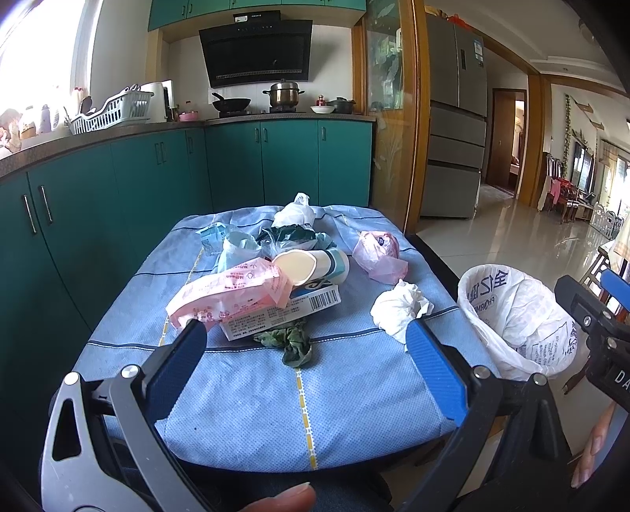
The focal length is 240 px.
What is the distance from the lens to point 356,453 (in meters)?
0.142

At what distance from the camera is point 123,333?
23.6 cm

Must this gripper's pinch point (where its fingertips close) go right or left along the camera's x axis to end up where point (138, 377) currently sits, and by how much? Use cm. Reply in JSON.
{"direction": "left", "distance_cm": 5.6}

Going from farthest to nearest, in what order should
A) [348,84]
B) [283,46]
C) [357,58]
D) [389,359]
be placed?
[348,84] > [357,58] > [283,46] > [389,359]

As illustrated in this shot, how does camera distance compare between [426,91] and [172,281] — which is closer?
[172,281]

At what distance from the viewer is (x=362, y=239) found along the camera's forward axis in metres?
0.338

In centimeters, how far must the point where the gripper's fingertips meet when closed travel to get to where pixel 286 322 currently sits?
12.8

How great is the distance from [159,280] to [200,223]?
20.8 cm

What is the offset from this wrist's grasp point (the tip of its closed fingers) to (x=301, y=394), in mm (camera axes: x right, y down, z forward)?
(-4, 94, 64)

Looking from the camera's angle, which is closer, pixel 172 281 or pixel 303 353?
pixel 303 353

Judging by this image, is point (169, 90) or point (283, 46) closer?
point (169, 90)

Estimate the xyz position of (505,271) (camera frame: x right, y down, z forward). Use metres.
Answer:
(0.421, 0.037, 0.379)

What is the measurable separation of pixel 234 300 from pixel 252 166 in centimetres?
163.9

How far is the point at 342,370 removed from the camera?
0.708 ft

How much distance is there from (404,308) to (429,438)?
0.459 ft

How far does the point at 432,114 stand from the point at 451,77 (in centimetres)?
40.3

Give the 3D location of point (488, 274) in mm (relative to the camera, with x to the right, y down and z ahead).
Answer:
(371, 43, 386)

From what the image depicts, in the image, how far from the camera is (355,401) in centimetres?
18.4

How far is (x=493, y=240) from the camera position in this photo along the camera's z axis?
1571 mm

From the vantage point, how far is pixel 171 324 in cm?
25.9

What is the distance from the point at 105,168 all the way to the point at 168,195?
19.27 inches

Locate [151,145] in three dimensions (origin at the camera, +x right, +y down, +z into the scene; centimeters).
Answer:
(-67.2, -46.9, 82.5)

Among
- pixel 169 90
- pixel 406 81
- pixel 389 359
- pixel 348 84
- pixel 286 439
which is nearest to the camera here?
pixel 286 439

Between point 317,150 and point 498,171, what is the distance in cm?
408.8

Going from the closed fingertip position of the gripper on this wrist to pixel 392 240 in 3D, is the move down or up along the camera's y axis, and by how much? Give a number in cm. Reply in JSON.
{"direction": "up", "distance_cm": 5.4}

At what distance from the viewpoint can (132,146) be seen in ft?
2.242

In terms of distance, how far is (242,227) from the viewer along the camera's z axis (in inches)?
19.87
